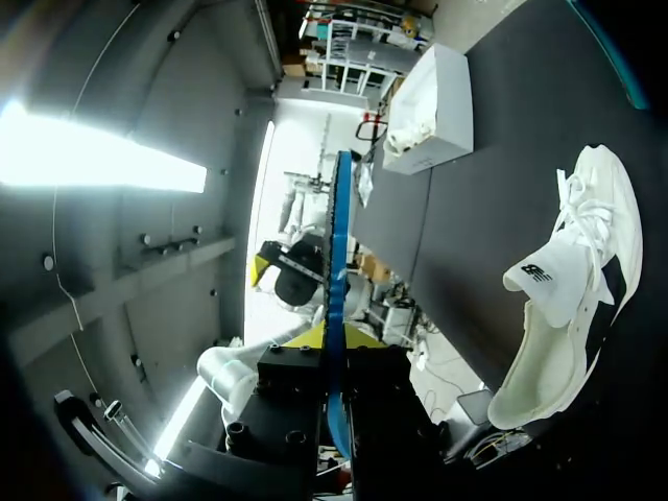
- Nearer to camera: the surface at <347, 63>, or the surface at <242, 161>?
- The surface at <347, 63>
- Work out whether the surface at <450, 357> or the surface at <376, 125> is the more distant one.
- The surface at <376, 125>
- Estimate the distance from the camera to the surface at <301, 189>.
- Around 1.72m
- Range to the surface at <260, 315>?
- Around 4.91m
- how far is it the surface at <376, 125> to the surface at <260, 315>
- Around 5.40m
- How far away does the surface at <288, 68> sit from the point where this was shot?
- Around 3.54m
